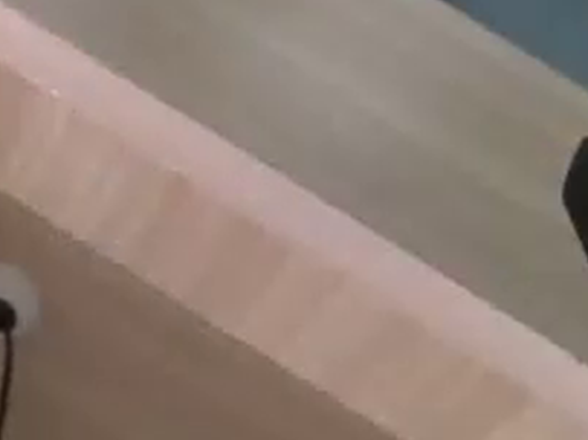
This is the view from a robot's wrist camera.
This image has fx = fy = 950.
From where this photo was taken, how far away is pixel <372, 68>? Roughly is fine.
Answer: Somewhere near 43 cm.
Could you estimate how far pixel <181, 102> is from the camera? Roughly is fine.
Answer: Close to 36 cm.
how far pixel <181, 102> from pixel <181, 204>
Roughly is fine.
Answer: roughly 20 cm
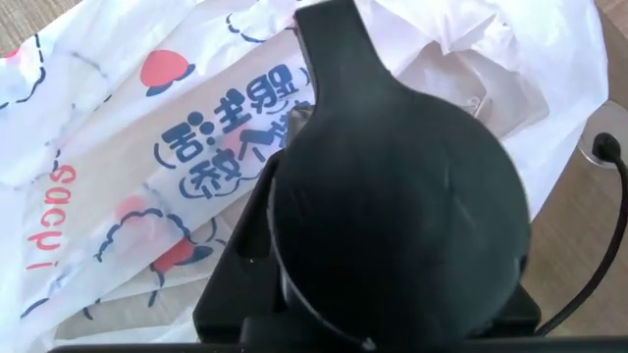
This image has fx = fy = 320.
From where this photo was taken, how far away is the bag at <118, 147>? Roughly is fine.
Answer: Somewhere near 18 cm.
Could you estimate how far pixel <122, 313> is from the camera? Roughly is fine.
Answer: Close to 19 cm.
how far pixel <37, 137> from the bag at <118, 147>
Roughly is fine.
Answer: roughly 4 cm
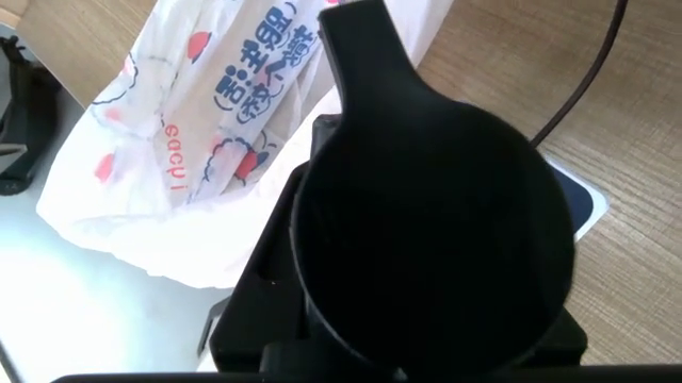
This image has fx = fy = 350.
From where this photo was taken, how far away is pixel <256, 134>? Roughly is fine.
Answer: Somewhere near 31 cm.
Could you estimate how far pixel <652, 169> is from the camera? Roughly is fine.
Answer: Close to 19 cm.
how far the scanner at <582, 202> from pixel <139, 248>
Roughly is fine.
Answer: roughly 26 cm
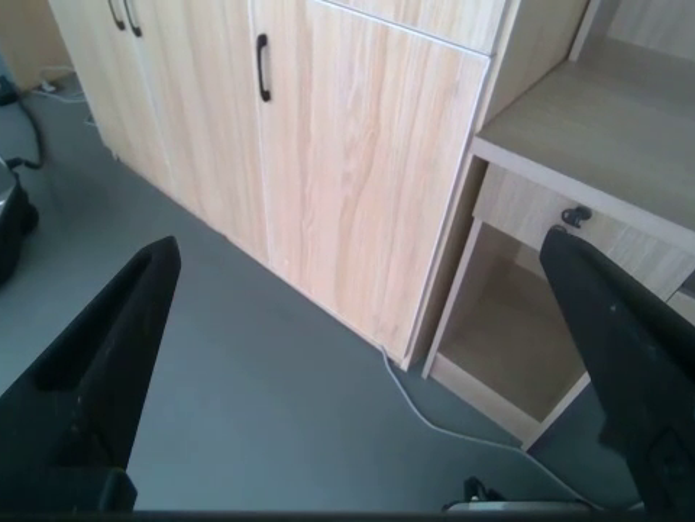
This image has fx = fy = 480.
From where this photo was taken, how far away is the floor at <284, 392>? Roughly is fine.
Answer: Somewhere near 109 cm.
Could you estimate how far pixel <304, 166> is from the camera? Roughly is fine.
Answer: Close to 94 cm.
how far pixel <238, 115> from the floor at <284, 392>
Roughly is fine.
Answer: roughly 62 cm
